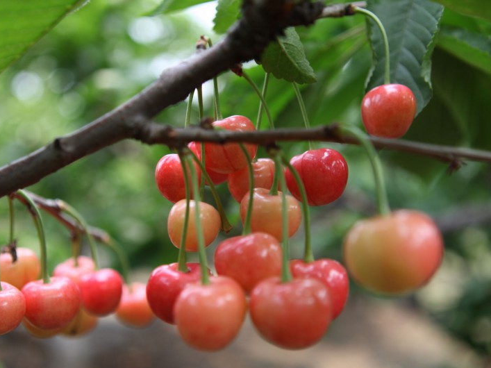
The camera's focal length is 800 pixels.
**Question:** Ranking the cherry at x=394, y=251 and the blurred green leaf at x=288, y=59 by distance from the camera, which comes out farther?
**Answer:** The blurred green leaf

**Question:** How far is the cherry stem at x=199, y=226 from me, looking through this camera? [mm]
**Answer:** 214 millimetres

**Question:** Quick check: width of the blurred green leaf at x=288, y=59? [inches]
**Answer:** 0.6 inches

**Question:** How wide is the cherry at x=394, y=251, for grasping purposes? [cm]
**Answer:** 1.9 centimetres

